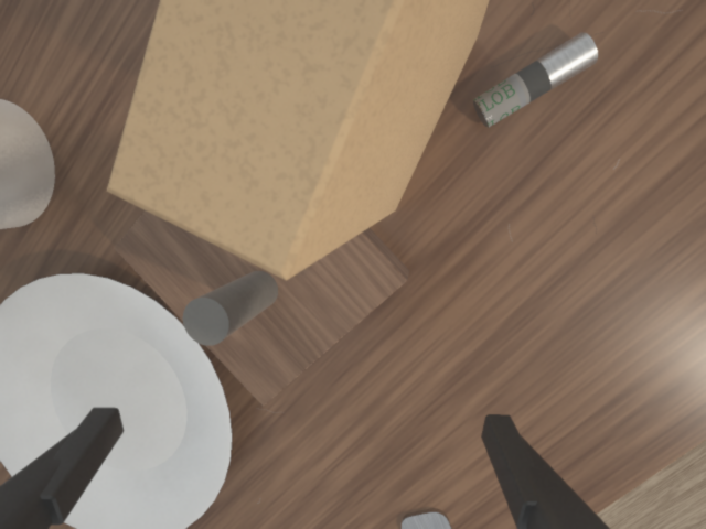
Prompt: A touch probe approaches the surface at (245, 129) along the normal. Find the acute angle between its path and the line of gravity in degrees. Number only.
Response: 0

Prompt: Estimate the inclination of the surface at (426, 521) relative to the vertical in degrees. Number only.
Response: 90

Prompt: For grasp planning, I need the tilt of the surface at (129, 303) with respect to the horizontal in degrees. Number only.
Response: 25

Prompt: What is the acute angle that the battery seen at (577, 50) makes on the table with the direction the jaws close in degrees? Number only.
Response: 33

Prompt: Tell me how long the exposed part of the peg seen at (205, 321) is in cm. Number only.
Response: 5.1

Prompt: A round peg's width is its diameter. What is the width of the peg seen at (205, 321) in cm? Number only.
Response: 1.9

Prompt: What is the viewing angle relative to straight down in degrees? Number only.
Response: 15

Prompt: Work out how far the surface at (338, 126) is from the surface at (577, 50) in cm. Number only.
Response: 17.3

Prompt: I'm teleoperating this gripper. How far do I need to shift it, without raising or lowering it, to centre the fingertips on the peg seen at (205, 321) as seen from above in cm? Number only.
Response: 5.1

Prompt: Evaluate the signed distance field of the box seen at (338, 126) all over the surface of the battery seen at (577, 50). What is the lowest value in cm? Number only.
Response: 1.1

